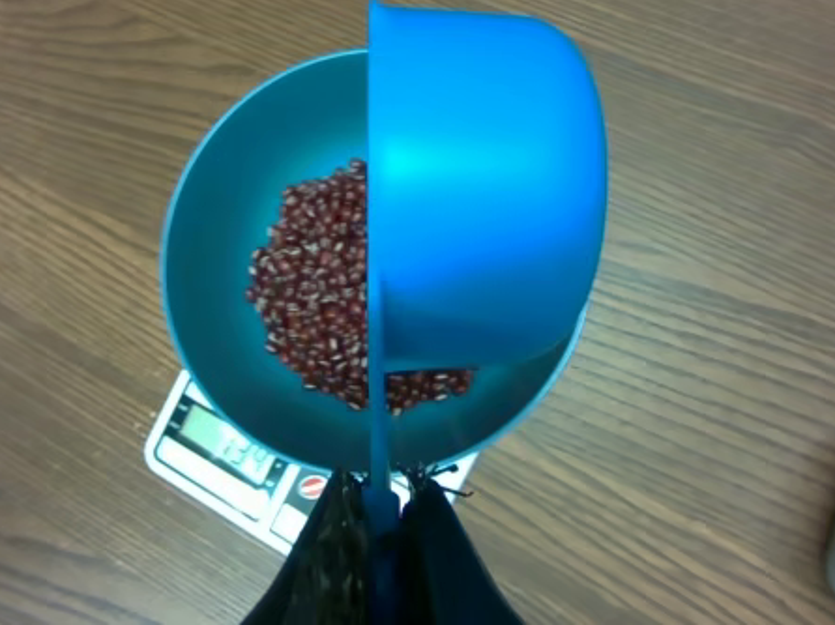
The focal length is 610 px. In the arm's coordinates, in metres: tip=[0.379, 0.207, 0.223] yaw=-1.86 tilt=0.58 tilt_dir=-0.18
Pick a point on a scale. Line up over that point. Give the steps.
Scale: pixel (263, 491)
Going straight down, the gripper lands at: (430, 427)
Offset right in the image ≈ -0.087 m
Offset up in the image ≈ -0.037 m
Image right, in the arm's axes = (cos(yaw), sin(yaw)) = (cos(-1.86), sin(-1.86)) = (-0.285, -0.958)
Image up, in the arm's axes = (-sin(yaw), cos(yaw)) = (0.958, -0.285)
Move = offset right × image right + offset up × image up = -0.087 × (-0.285, -0.958) + (-0.037) × (0.958, -0.285) = (-0.011, 0.094) m
Goal = tip + move = (0.379, 0.207) + (-0.011, 0.094) = (0.368, 0.301) m
Length of the move = √((-0.011)² + 0.094²) = 0.095 m
Lined up before moving (within 0.02 m)? 0.095 ≥ 0.02, so no
